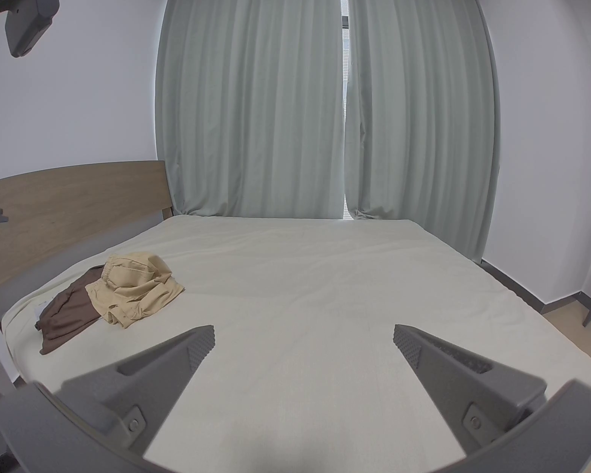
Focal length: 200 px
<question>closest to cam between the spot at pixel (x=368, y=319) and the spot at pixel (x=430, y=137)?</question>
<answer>The spot at pixel (x=368, y=319).</answer>
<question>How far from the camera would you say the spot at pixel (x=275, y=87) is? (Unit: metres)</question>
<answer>1.16 m.</answer>
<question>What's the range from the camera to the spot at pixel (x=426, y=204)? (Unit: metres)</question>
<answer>1.34 m.</answer>
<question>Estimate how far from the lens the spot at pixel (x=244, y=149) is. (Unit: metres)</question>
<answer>1.36 m.</answer>
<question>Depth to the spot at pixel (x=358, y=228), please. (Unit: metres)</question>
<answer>1.21 m.</answer>
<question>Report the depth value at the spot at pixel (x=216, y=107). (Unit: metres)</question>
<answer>1.24 m.</answer>
